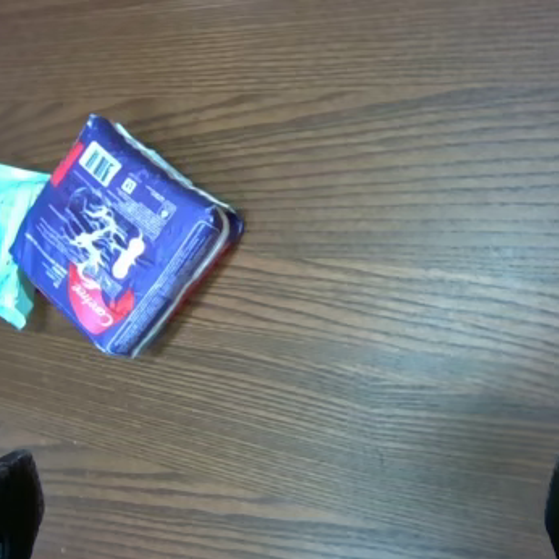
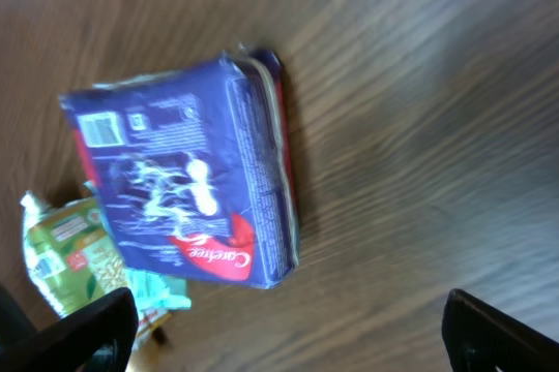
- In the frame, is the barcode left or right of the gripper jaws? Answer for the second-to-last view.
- left
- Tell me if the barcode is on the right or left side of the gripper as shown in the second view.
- left
